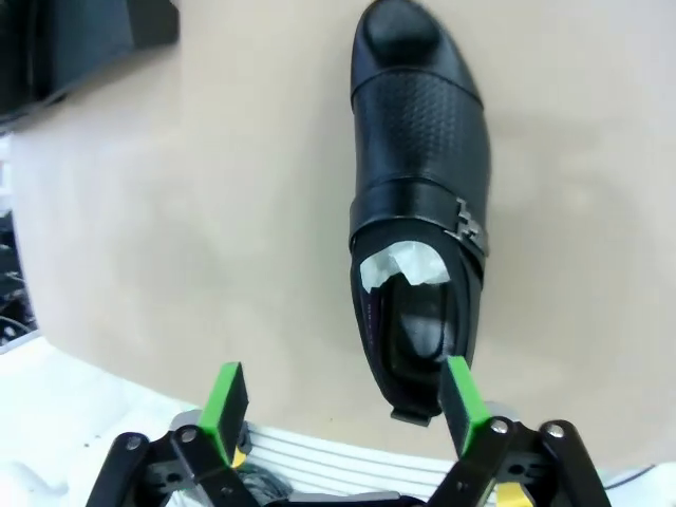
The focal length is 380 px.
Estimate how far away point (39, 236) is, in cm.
46.9
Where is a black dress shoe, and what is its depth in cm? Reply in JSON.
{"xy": [424, 150], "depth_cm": 19.2}
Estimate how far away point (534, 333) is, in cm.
25.9
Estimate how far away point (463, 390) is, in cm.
11.1
